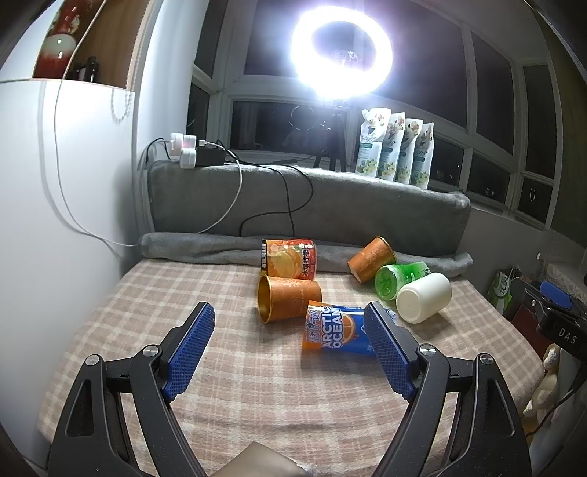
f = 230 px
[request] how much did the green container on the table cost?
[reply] can't tell from the photo
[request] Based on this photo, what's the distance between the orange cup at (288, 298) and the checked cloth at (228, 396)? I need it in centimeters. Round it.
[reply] Roughly 16 cm
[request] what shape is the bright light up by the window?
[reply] it's a round ring with an open middle.
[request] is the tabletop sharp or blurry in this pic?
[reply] pretty sharp
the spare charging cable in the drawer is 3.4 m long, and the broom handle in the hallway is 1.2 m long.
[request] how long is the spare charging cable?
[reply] 3.4 m
